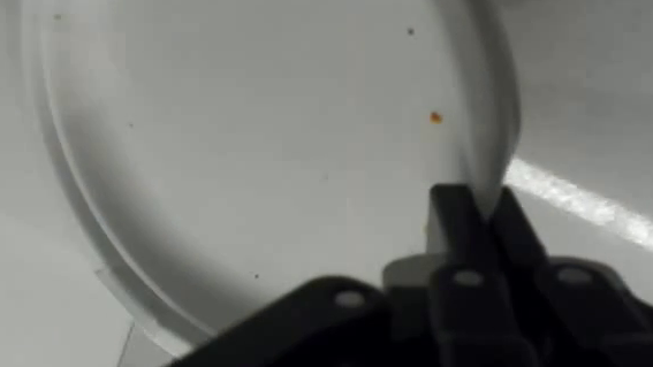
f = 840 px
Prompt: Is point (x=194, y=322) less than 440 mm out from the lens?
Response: Yes.

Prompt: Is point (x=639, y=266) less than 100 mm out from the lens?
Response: No.

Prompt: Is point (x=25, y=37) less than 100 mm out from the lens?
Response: No.

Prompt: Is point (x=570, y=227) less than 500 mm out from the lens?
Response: Yes.

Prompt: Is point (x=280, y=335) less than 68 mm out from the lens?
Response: No.

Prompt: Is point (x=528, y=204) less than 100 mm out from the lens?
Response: No.

